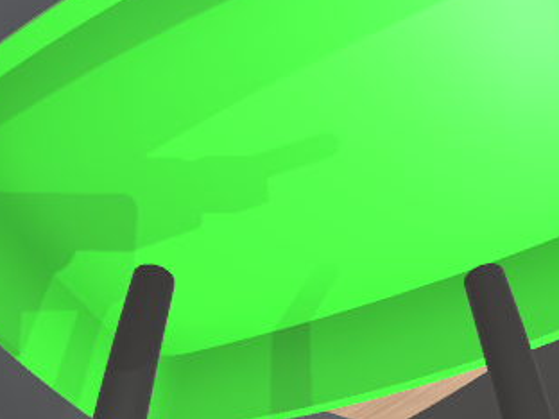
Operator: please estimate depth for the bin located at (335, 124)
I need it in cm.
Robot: I'd estimate 19.2 cm.
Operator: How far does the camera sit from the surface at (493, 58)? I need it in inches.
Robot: The camera is 6.8 in from the surface at (493, 58).
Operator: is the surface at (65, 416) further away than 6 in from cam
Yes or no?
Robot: Yes
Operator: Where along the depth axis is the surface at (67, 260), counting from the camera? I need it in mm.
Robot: Roughly 243 mm from the viewpoint.
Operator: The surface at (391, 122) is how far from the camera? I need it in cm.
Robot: 19.1 cm or so.
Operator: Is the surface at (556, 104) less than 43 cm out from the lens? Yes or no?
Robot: Yes
